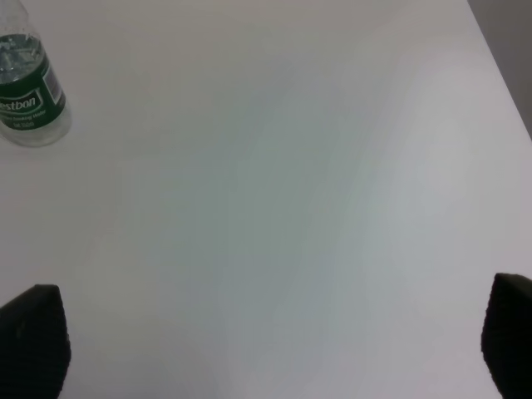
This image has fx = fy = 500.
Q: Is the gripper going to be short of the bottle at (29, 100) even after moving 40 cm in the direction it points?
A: nope
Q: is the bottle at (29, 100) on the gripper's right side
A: nope
